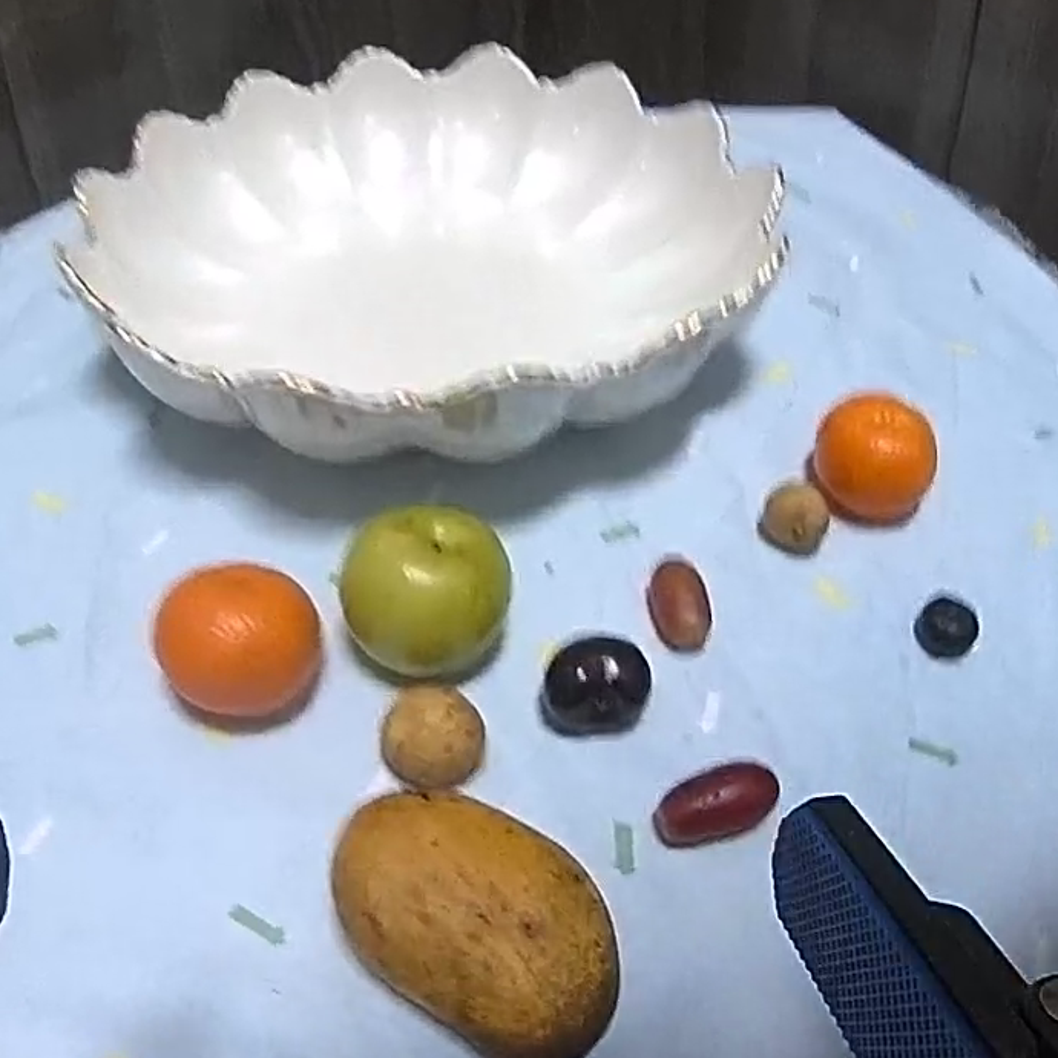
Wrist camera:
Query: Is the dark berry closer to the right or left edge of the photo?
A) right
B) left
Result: A
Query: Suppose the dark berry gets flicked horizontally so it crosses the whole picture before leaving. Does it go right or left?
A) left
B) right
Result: A
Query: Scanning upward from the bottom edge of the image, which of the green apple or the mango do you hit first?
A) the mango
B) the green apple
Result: A
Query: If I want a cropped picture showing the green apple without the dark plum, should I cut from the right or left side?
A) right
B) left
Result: A
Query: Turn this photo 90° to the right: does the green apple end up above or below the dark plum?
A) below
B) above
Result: B
